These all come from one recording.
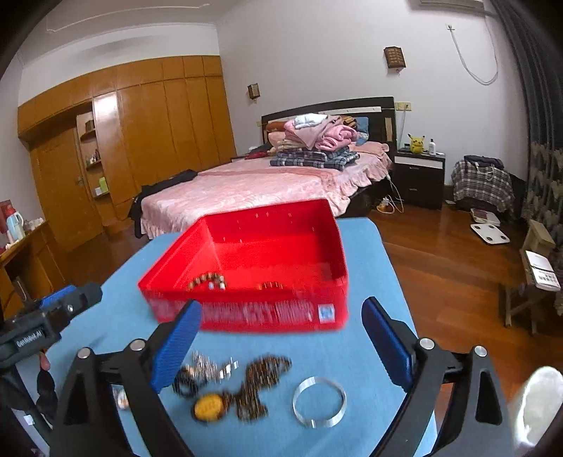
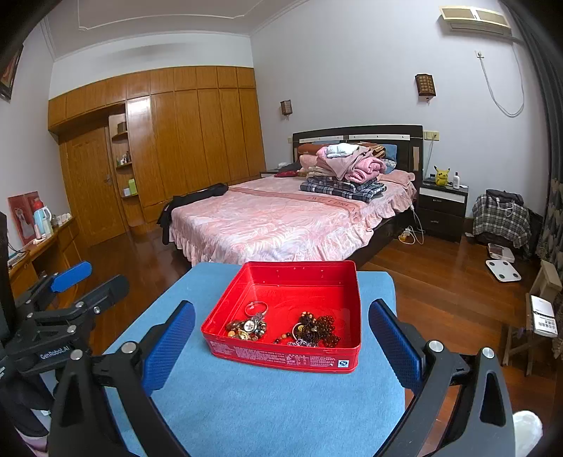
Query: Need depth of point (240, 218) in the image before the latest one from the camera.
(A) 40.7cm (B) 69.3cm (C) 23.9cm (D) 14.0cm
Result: A
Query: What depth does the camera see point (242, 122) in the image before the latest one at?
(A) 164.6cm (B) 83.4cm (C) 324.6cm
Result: C
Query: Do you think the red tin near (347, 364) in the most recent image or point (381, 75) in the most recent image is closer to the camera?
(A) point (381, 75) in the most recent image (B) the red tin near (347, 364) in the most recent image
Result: B
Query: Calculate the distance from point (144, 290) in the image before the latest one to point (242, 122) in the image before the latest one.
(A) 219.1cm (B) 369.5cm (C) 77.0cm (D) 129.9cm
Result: B
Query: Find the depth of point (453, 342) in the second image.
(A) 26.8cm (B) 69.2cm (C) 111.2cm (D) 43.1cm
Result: B
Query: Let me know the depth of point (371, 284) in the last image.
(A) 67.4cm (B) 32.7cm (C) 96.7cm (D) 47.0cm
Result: D
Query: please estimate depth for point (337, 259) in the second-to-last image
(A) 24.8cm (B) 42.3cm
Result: A
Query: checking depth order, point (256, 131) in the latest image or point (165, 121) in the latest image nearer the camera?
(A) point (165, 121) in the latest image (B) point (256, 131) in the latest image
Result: A
